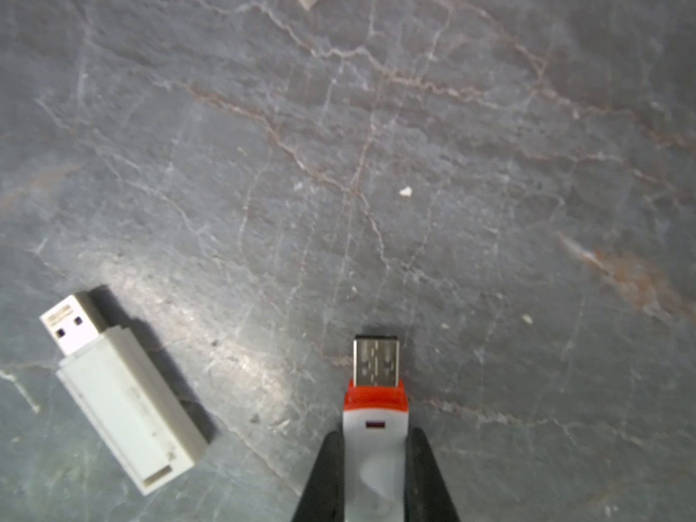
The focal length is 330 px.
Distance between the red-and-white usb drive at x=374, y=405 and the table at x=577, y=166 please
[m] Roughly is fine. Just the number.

0.08

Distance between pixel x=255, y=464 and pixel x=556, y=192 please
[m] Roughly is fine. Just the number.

0.11

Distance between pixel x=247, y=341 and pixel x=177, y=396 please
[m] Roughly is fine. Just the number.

0.03

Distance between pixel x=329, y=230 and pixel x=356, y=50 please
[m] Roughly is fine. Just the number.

0.04

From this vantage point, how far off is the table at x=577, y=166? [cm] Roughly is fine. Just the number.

8

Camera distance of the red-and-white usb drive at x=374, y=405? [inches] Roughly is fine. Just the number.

3

